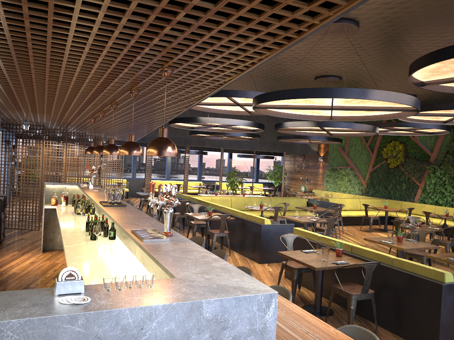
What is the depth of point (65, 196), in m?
8.024
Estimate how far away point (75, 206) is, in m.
7.217
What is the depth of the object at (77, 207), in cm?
711.5
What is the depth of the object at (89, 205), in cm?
733.7
